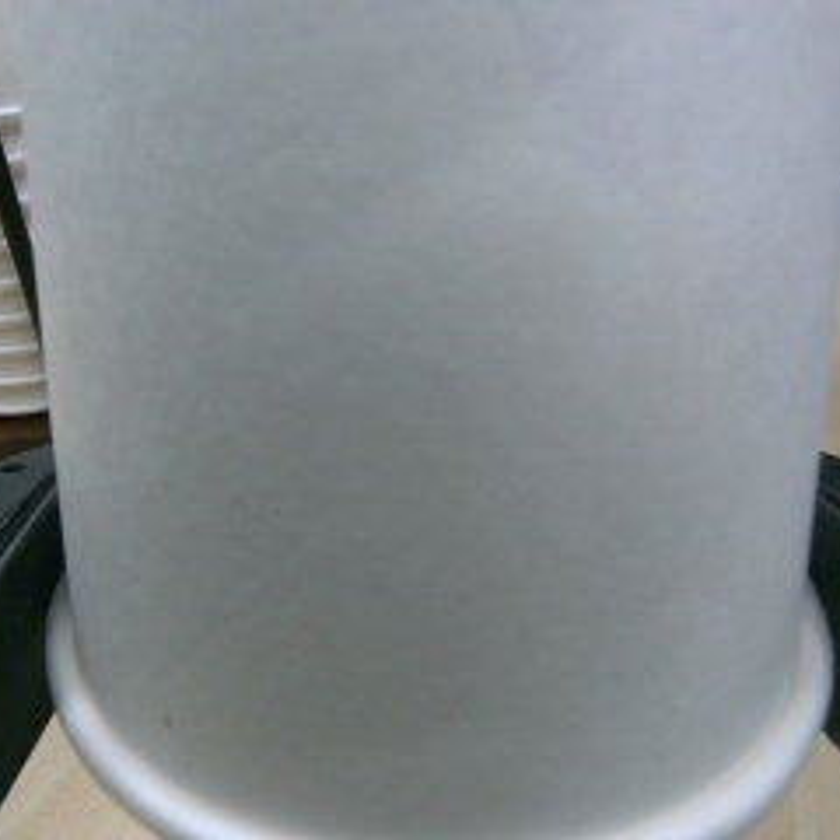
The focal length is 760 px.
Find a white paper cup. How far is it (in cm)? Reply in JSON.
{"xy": [439, 236], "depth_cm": 4.6}
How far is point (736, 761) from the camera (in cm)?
6.5
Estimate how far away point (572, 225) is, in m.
0.047
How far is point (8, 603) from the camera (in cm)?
7.3
